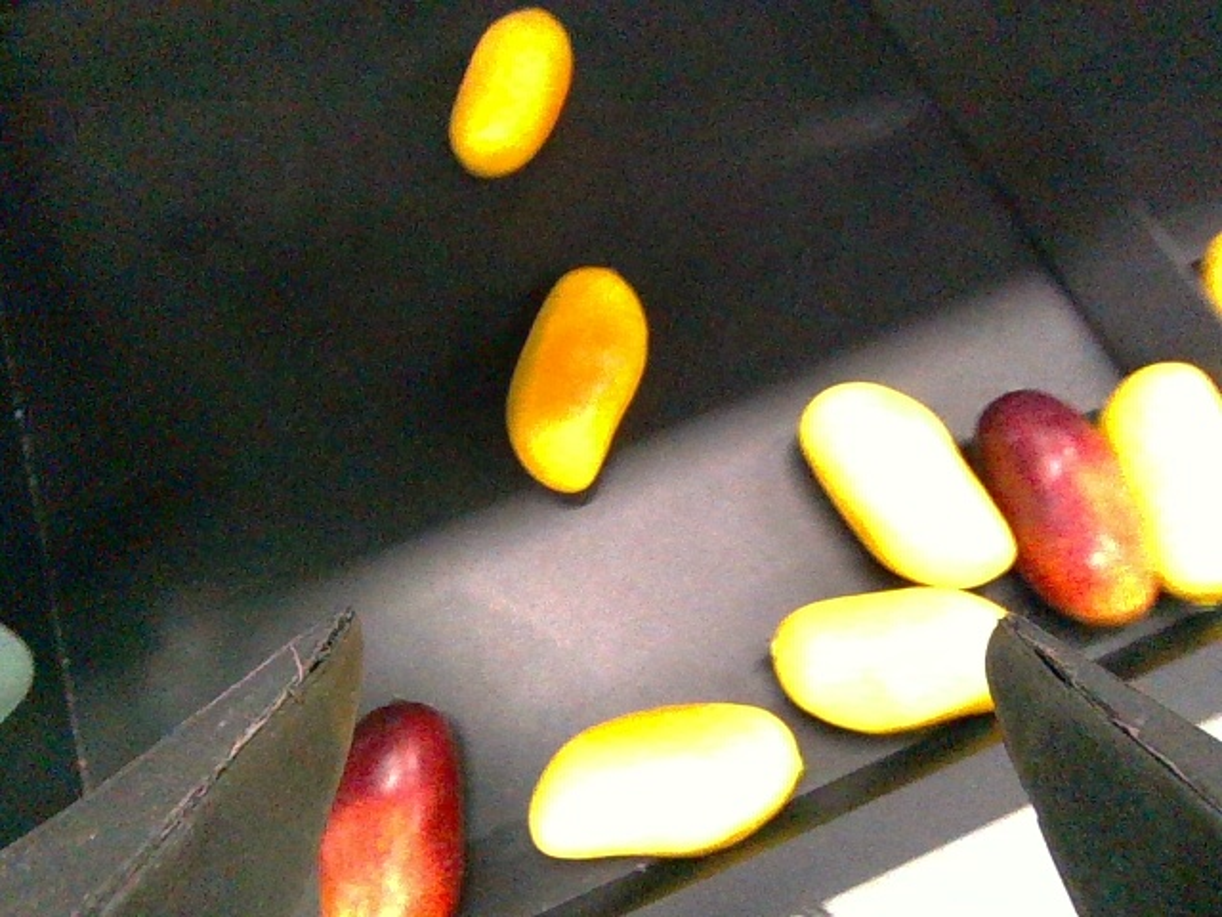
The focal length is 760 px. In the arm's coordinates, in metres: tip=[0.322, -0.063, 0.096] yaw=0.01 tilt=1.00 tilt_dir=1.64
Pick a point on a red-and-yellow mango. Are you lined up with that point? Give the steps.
Red-and-yellow mango: pixel (405, 824)
Going straight down, the gripper lands at: (676, 778)
Offset right in the picture ≈ -0.101 m
Offset up in the picture ≈ -0.017 m
Picture right, in the arm's axes = (cos(yaw), sin(yaw)) = (cos(0.01), sin(0.01)) = (1.000, 0.010)
Picture up, in the arm's axes = (-sin(yaw), cos(yaw)) = (-0.010, 1.000)
Move = offset right * picture right + offset up * picture up = -0.101 * (1.000, 0.010) + (-0.017) * (-0.010, 1.000) = (-0.101, -0.018) m
New position = tip + move = (0.322, -0.063) + (-0.101, -0.018) = (0.221, -0.081) m
Length of the move = sqrt((-0.101)^2 + (-0.018)^2) = 0.103 m
Lined up (within 0.02 m)? 0.103 >= 0.02, so no
